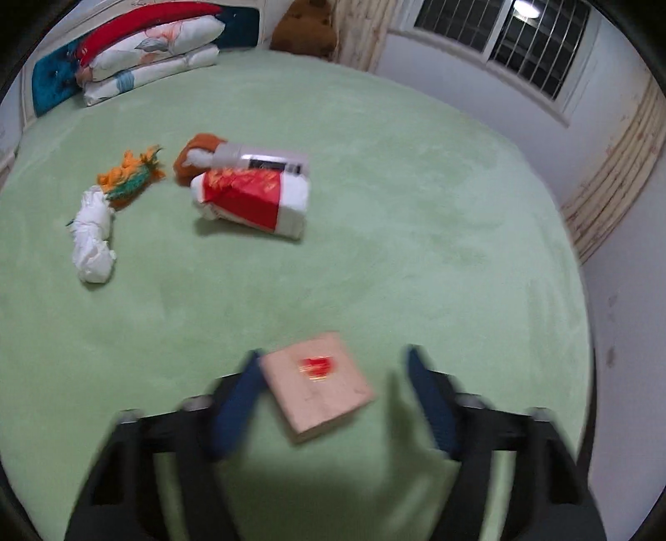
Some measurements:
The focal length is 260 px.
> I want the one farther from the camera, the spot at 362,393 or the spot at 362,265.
spot at 362,265
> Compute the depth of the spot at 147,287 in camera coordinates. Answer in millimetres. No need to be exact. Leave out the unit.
130
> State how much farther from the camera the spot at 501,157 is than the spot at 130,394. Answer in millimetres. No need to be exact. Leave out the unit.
450
